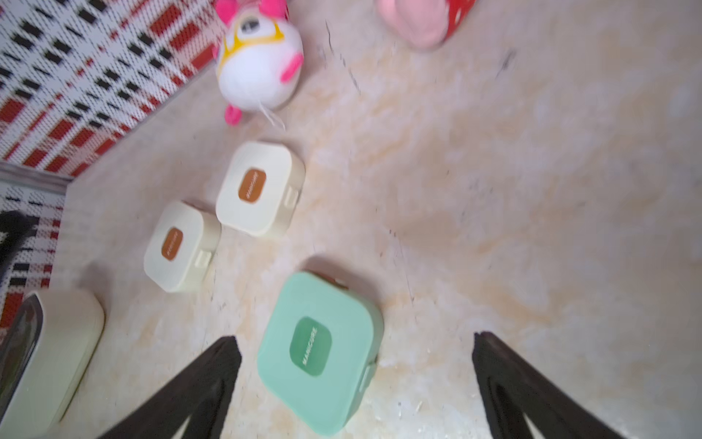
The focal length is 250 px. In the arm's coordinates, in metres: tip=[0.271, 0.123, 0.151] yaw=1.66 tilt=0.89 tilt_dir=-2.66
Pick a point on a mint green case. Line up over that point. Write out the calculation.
Mint green case: pixel (320, 345)
Where the gripper would land: (422, 331)
Error right in the picture ≈ -0.087 m
Error up in the picture ≈ -0.012 m
Picture right, in the arm's axes = (cos(yaw), sin(yaw)) = (cos(1.66), sin(1.66)) = (-0.089, 0.996)
Picture up, in the arm's axes = (-sin(yaw), cos(yaw)) = (-0.996, -0.089)
Move = error right · picture right + error up · picture up = -0.087 · (-0.089, 0.996) + (-0.012) · (-0.996, -0.089) = (0.020, -0.086) m
Target = tip + move = (0.271, 0.123) + (0.020, -0.086) = (0.291, 0.037) m
Distance to move = √(0.020² + (-0.086)²) = 0.088 m
Lined up already (within 0.02 m)? 0.088 ≥ 0.02, so no
